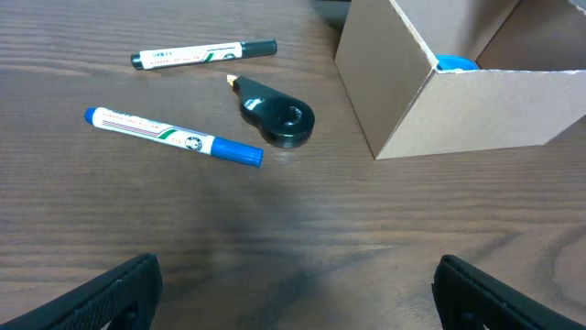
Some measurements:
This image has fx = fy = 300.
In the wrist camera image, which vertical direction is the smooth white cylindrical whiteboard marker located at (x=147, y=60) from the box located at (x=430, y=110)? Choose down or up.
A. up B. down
A

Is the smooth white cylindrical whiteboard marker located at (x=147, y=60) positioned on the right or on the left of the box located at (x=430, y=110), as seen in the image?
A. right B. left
B

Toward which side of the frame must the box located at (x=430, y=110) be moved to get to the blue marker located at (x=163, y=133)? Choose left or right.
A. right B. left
B

